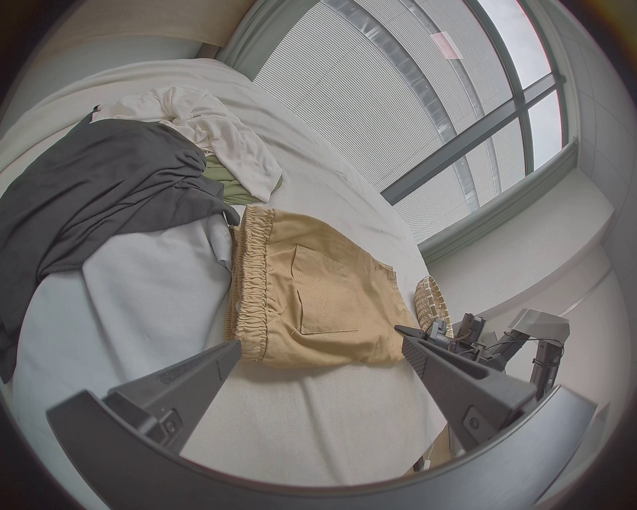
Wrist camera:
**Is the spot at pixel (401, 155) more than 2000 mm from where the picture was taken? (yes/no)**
No.

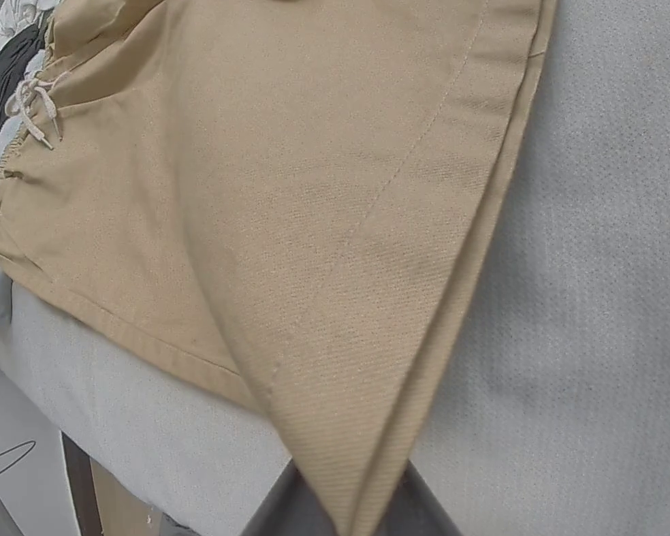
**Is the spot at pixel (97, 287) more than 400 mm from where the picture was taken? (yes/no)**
No.

